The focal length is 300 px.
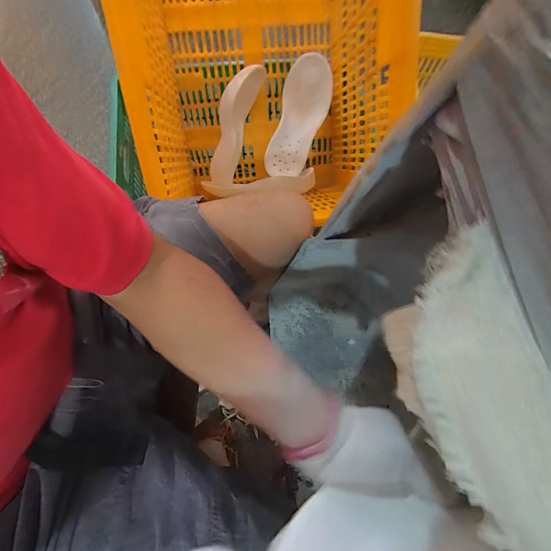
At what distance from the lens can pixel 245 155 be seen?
874 millimetres

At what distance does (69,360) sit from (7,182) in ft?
0.663

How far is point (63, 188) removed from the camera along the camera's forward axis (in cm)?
19.6

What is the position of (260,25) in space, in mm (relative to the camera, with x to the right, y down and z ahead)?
(-40, -667, 794)

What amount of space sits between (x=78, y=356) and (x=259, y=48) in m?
0.901

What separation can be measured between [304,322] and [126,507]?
1.305 ft

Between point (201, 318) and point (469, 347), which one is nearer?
point (469, 347)

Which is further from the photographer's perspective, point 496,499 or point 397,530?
point 397,530

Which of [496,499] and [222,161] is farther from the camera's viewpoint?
[222,161]

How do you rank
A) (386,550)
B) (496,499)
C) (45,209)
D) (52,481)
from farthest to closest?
(52,481)
(386,550)
(45,209)
(496,499)

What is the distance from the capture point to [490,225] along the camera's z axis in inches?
5.37

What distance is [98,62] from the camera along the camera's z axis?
4.360 feet

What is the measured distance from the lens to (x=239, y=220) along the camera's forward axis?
397mm

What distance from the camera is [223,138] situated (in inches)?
33.61

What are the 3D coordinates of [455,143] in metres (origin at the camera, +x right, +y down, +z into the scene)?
(0.099, -0.072, 0.163)

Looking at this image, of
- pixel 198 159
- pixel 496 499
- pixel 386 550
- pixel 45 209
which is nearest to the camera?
pixel 496 499

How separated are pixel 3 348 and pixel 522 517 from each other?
0.315m

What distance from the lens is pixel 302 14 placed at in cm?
81.6

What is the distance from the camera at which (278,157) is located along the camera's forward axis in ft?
2.881

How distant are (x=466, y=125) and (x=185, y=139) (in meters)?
0.839

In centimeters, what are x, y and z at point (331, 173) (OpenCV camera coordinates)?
(17.4, -31.7, 92.3)

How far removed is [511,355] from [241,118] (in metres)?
0.852

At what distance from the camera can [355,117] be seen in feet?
2.450
